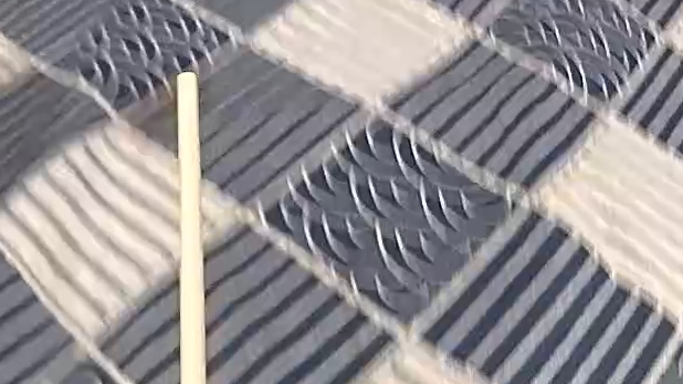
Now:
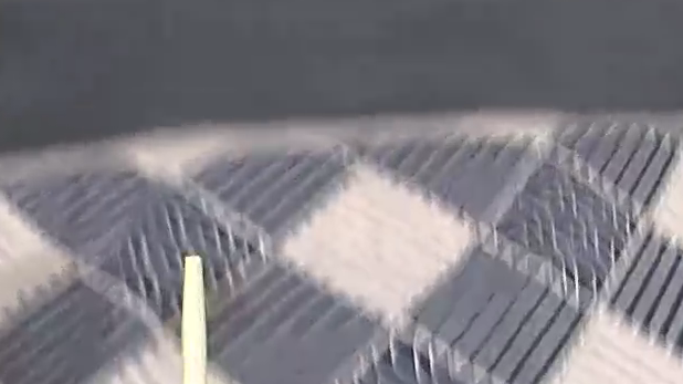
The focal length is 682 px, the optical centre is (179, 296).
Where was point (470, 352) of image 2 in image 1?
[457, 144]
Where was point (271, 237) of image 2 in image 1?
[242, 29]
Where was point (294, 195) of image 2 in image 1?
out of view
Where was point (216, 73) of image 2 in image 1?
out of view
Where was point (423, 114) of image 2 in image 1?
out of view
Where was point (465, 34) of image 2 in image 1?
out of view
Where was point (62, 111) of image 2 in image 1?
out of view
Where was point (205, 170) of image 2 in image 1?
out of view
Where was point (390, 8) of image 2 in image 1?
out of view
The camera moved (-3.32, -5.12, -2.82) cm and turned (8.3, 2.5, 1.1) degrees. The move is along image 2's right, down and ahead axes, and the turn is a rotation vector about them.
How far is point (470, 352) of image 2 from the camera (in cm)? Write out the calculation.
Same point in image 1: (457, 144)
Lens distortion: too large to triangulate
Estimated depth ≈ 28.8 cm
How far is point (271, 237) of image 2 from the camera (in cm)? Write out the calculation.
Same point in image 1: (242, 29)
Lens distortion: too large to triangulate
Estimated depth ≈ 34.9 cm
